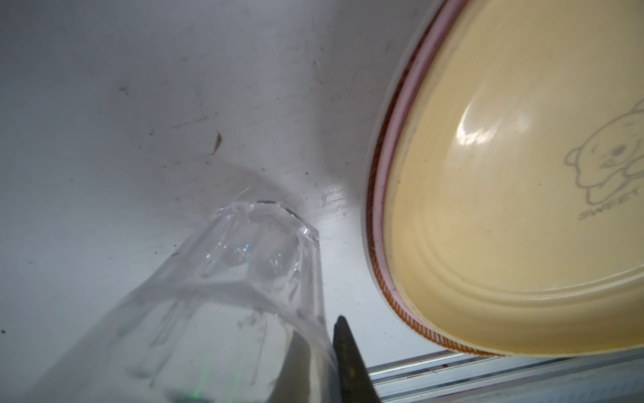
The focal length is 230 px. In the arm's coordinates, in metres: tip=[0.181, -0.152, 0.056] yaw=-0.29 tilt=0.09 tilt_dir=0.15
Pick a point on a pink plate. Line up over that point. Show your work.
Pink plate: pixel (390, 146)
Going straight down, the gripper lands at: (311, 248)
Error right in the picture ≈ 0.022 m
Error up in the picture ≈ 0.070 m
Picture right, in the arm's axes = (cos(yaw), sin(yaw)) = (cos(-0.29), sin(-0.29)) = (0.958, -0.286)
Picture up, in the arm's axes = (-sin(yaw), cos(yaw)) = (0.286, 0.958)
Move = error right × picture right + error up × picture up = 0.022 × (0.958, -0.286) + 0.070 × (0.286, 0.958) = (0.041, 0.061) m
Target = tip + move = (0.181, -0.152) + (0.041, 0.061) = (0.222, -0.091) m
Distance to move = √(0.041² + 0.061²) = 0.073 m
Lined up before the move (within 0.02 m)? 0.073 ≥ 0.02, so no
